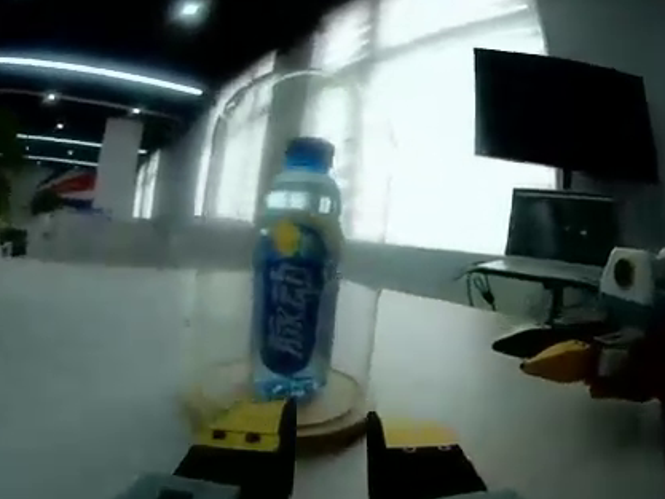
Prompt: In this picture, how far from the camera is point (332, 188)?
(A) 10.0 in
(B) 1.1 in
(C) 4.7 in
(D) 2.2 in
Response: (A) 10.0 in

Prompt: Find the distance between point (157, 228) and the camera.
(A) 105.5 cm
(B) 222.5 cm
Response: (A) 105.5 cm

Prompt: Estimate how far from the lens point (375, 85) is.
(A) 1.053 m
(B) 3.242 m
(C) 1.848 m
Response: (C) 1.848 m

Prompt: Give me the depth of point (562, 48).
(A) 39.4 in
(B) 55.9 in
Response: (A) 39.4 in

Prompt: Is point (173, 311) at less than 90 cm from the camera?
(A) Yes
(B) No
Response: (A) Yes

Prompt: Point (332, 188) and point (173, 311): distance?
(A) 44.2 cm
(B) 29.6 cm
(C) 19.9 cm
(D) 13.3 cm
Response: (A) 44.2 cm

